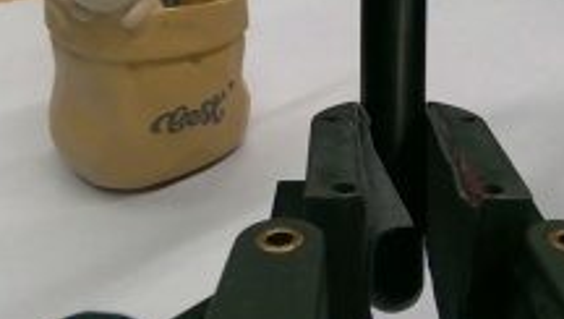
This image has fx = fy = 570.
camera depth of the handle at (x=392, y=9) (metres) ... 0.088
the point at (x=403, y=82) camera depth (metres) ... 0.089
further back: the point at (x=231, y=223) or the point at (x=479, y=145) ... point at (x=231, y=223)
the point at (x=220, y=118) depth from viewpoint (metres) ... 0.244
farthest of the point at (x=549, y=210) and the point at (x=270, y=90) ... point at (x=270, y=90)
